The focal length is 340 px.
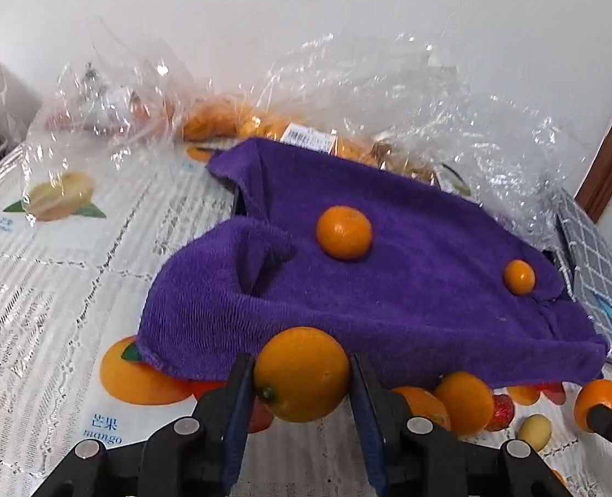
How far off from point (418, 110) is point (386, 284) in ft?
0.934

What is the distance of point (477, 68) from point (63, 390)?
0.608 meters

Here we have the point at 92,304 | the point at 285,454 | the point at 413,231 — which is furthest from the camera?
the point at 413,231

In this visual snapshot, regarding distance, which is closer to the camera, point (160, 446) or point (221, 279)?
point (160, 446)

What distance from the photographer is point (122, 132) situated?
245 millimetres

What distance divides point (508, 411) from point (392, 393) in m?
0.124

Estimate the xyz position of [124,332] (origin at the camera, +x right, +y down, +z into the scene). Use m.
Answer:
(-0.090, 0.040, 0.145)

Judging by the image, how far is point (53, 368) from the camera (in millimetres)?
115

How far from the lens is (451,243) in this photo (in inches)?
12.35

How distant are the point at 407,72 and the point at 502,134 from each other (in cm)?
14.8

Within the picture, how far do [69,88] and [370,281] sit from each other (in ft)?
1.007

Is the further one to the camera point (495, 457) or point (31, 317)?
point (31, 317)

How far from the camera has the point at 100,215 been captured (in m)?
0.208

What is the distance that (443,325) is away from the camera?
0.714 feet

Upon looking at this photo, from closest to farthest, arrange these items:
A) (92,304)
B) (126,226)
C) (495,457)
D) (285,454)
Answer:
(495,457), (285,454), (92,304), (126,226)

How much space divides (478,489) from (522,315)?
247mm

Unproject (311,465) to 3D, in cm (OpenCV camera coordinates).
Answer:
(0.3, 9.3, 12.3)

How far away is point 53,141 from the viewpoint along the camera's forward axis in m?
0.199

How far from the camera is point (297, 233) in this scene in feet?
0.827

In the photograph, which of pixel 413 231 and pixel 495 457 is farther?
pixel 413 231

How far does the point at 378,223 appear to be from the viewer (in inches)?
12.02

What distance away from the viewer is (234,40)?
38.5 cm

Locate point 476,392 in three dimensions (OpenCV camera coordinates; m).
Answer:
(0.089, 0.073, 0.147)
